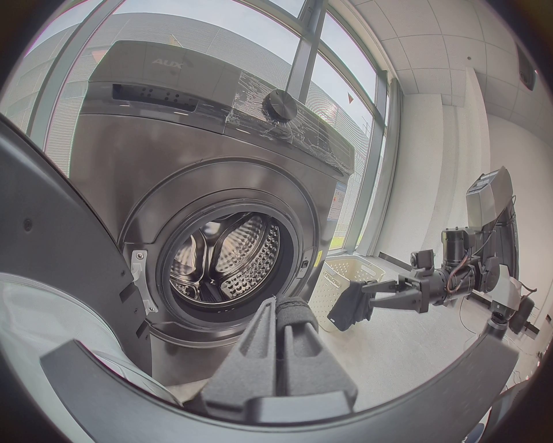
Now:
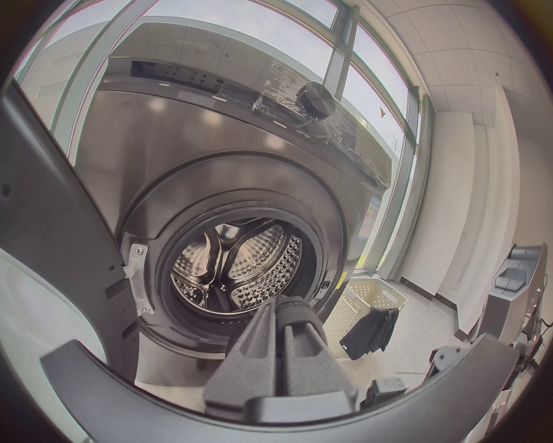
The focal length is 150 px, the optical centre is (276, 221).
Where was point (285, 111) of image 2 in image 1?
[253, 120]
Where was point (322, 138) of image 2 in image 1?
[286, 138]
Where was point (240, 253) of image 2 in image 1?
[224, 247]
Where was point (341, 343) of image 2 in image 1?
[329, 317]
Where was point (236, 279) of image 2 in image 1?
[224, 272]
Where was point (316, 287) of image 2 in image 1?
[296, 267]
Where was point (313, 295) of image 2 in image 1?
[294, 274]
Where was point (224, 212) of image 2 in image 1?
[209, 212]
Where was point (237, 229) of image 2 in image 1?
[218, 225]
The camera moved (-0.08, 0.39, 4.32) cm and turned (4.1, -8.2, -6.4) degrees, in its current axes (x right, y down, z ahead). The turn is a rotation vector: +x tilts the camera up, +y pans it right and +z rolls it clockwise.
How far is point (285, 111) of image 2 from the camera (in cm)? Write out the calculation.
Same point in image 1: (253, 120)
Lens distortion: too large to triangulate
Depth by eye ≈ 17.1 cm
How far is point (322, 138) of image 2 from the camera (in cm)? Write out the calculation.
Same point in image 1: (286, 138)
Lens distortion: too large to triangulate
Depth by eye ≈ 20.7 cm
